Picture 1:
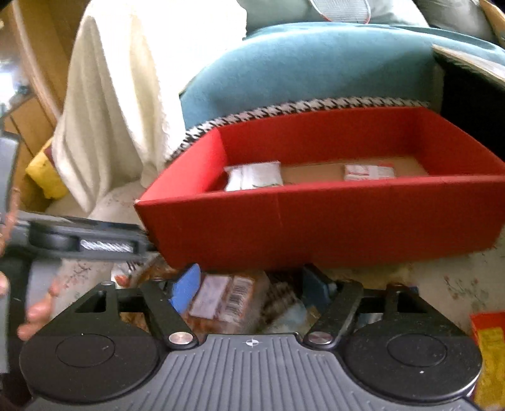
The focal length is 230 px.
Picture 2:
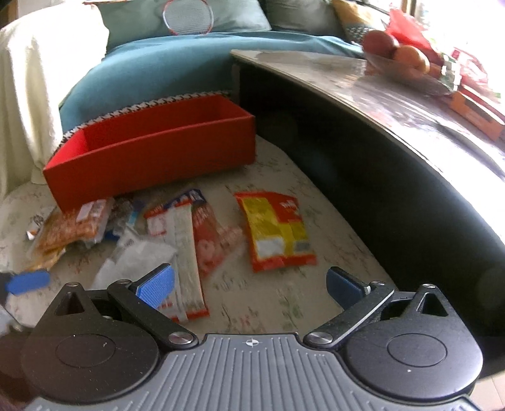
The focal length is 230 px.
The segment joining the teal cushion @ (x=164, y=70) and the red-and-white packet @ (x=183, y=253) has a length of 34.0 cm.
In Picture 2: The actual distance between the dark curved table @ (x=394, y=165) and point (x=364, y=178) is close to 4.7 cm.
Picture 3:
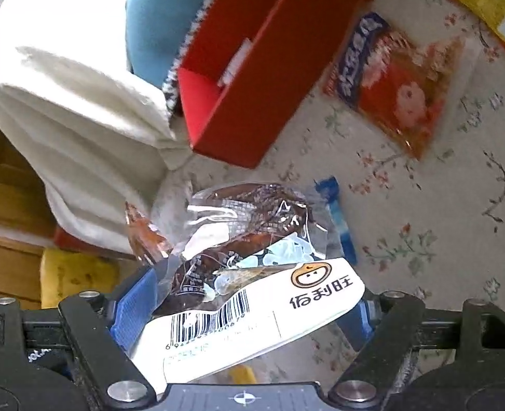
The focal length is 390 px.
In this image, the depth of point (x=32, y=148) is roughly 53.4 cm.
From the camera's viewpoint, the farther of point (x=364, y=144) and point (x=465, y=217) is point (x=364, y=144).
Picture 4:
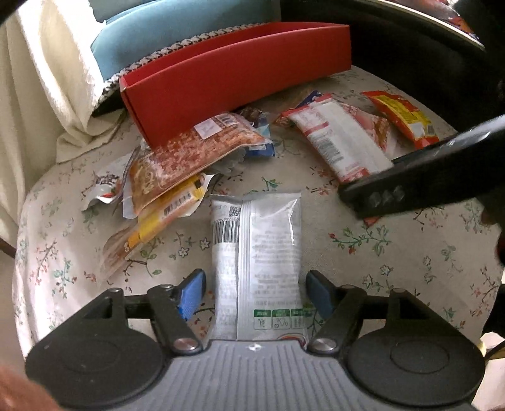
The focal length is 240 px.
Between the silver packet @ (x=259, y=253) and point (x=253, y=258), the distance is 0.5 cm.
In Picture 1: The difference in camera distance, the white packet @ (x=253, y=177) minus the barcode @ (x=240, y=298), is 10.9 cm.
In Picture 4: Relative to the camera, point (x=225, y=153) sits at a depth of 16.1 cm.
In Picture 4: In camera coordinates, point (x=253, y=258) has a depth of 14.6 cm.
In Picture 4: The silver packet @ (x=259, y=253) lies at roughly 14.7 cm from the camera.
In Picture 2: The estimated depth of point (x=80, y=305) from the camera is 6.3 cm.
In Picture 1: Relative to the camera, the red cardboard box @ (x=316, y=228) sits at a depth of 13.0 cm.
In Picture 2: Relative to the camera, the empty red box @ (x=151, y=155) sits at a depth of 24.9 cm.
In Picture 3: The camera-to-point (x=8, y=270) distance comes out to 166.3 cm.
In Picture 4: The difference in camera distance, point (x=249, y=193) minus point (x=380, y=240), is 2.9 cm.
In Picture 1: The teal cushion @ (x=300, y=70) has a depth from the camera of 23.4 cm.
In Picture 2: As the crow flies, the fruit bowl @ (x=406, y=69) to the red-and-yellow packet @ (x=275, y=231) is 41.2 cm.
